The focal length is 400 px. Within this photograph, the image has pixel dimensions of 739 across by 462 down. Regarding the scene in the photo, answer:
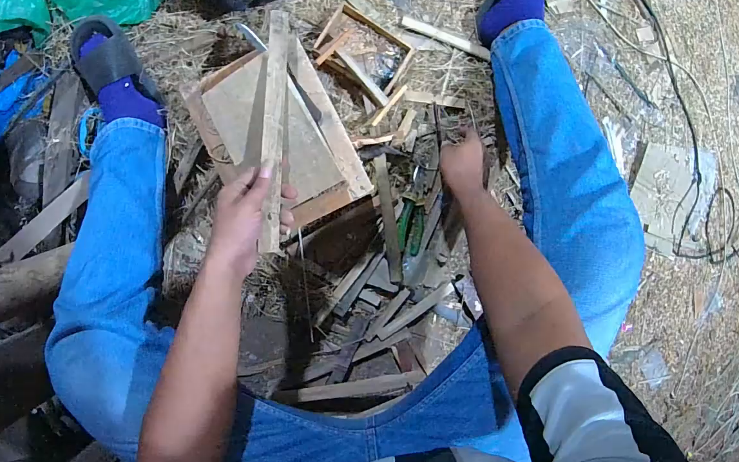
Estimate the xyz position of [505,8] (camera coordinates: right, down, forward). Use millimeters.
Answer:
(280, -412, 645)

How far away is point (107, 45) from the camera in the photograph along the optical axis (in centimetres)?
50.7

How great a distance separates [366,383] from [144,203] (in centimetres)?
47.9

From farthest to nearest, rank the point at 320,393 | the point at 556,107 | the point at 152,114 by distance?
the point at 320,393 → the point at 152,114 → the point at 556,107

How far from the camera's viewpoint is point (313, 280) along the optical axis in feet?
2.292

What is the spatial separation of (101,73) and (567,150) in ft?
2.440

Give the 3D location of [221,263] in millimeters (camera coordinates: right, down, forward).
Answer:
(-158, 36, 405)

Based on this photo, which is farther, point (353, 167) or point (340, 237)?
point (340, 237)

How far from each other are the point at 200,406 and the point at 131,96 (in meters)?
0.522

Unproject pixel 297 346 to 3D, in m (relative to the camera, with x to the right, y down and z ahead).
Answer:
(-0.135, 0.226, 0.743)

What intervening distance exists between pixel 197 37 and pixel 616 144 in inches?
34.65

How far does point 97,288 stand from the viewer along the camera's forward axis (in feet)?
1.363

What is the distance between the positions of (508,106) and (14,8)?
2.892ft

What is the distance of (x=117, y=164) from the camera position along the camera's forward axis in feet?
1.695

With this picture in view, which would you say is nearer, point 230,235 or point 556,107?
point 230,235

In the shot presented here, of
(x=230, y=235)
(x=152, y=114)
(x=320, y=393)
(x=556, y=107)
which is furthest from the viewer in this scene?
(x=320, y=393)

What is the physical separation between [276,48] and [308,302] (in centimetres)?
43.5

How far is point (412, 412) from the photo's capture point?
1.558 ft

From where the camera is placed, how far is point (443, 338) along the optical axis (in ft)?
2.655

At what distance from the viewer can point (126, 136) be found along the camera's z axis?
538mm

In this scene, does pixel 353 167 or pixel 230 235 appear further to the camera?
pixel 353 167

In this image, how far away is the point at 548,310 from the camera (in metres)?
0.355

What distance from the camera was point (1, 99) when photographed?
1.578 feet
